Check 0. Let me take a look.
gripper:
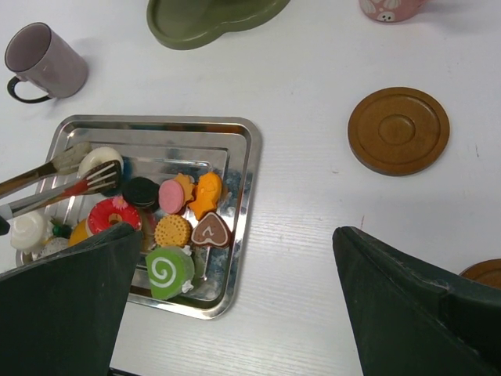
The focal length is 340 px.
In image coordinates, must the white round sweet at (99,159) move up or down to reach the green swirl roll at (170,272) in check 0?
down
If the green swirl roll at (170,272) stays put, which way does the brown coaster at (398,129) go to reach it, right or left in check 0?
left
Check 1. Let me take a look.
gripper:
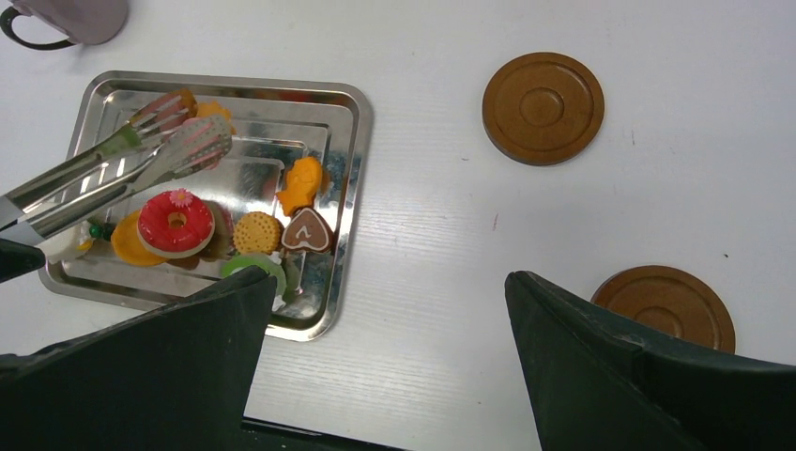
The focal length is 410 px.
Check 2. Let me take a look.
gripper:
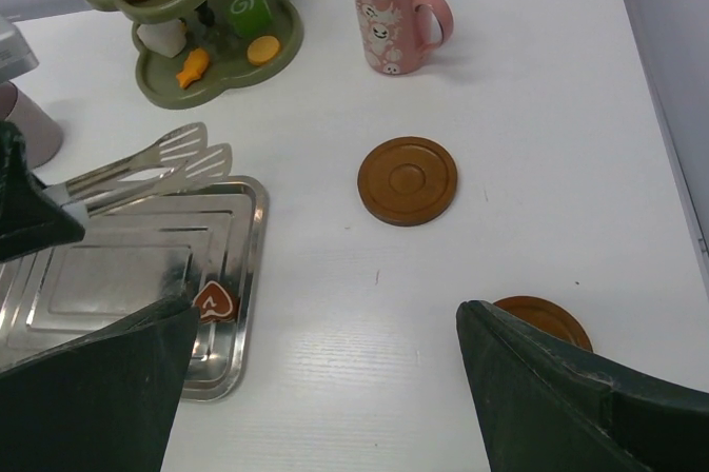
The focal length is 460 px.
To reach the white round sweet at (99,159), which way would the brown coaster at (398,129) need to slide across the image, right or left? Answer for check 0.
left
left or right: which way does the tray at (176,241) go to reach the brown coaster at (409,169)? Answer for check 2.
right
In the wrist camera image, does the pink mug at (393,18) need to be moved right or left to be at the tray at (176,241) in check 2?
left
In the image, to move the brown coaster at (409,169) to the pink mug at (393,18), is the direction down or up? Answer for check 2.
up
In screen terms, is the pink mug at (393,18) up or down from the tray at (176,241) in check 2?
up
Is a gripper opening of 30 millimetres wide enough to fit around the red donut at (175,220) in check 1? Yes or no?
no
